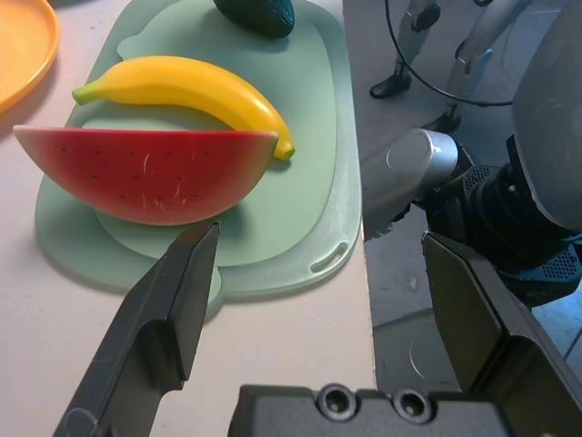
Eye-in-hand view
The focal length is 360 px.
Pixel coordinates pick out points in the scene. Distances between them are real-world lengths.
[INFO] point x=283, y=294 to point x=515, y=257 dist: 40.6 centimetres
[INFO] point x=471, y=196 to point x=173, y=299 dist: 46.5 centimetres
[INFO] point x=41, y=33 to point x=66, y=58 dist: 2.8 centimetres
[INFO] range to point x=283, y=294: 19.0 centimetres
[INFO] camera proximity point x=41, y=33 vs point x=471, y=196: Point x=41, y=33
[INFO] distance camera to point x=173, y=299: 8.4 centimetres
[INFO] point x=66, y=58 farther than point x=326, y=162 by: 5.3 centimetres
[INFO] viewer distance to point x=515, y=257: 46.5 centimetres
